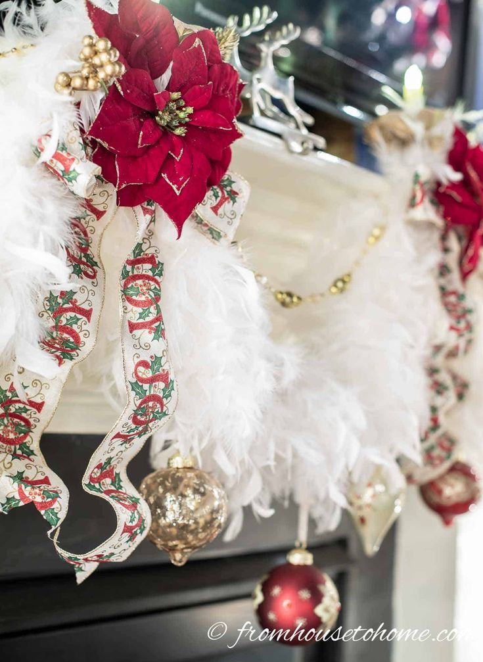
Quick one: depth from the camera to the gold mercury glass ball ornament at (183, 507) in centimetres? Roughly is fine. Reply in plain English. The distance from the camera to the gold mercury glass ball ornament at (183, 507) is 93 centimeters.
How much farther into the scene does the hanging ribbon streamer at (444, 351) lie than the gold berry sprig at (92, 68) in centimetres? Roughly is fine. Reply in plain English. The extra depth of the hanging ribbon streamer at (444, 351) over the gold berry sprig at (92, 68) is 35 centimeters.
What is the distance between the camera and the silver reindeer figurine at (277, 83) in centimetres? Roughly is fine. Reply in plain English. The estimated depth of the silver reindeer figurine at (277, 83) from the camera is 107 centimeters.
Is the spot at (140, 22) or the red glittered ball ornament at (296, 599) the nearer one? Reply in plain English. In the depth comparison of the spot at (140, 22) and the red glittered ball ornament at (296, 599), the closer one is the spot at (140, 22).
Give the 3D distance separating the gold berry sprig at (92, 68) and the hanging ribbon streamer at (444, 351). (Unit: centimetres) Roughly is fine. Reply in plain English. Straight-line distance, the gold berry sprig at (92, 68) to the hanging ribbon streamer at (444, 351): 57 centimeters.
